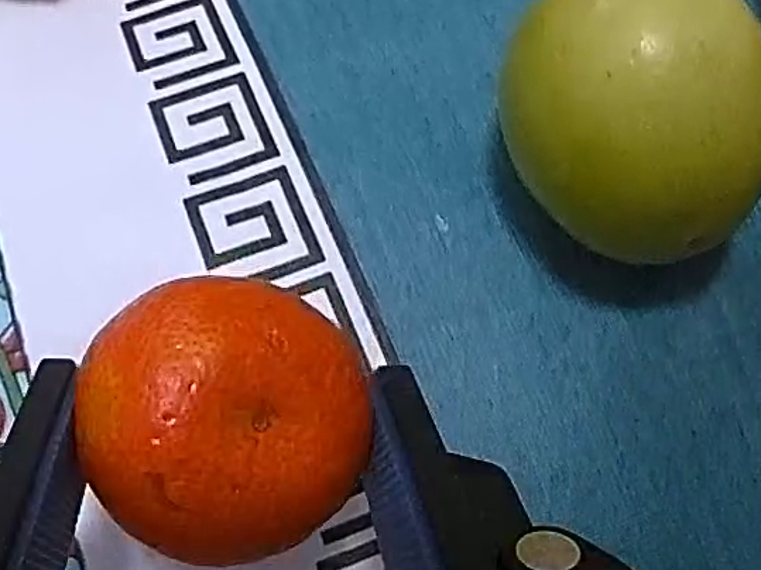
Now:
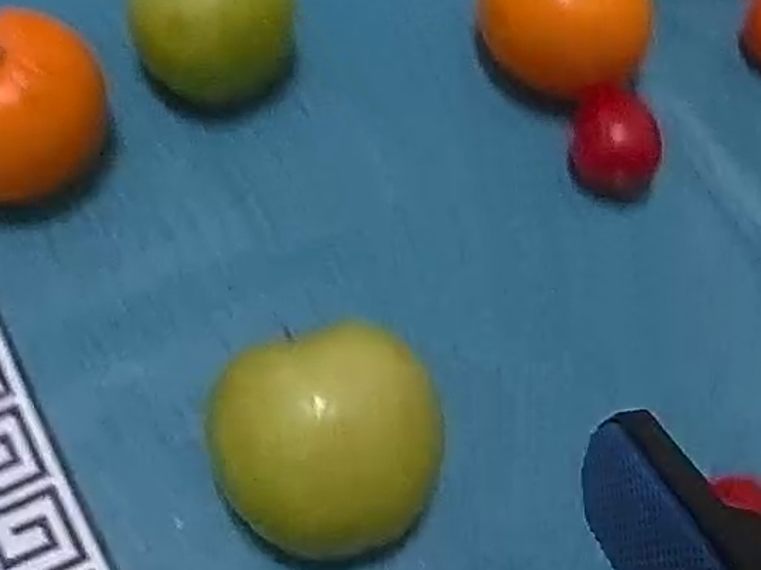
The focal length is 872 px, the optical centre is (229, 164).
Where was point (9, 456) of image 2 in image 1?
[229, 131]
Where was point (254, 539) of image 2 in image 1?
[547, 244]
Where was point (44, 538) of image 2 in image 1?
[267, 230]
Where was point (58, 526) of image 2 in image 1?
[287, 217]
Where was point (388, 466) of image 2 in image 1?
[738, 122]
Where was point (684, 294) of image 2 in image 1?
out of view
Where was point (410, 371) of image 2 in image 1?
[752, 24]
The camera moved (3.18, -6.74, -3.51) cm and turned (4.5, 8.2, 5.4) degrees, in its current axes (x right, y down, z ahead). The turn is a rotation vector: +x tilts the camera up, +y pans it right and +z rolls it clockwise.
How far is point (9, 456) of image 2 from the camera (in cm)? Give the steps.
In image 1: (229, 131)
Lens distortion: too large to triangulate
Depth by eye ≈ 21.3 cm
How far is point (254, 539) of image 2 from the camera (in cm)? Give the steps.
In image 1: (547, 244)
Lens distortion: too large to triangulate
Depth by eye ≈ 20.2 cm
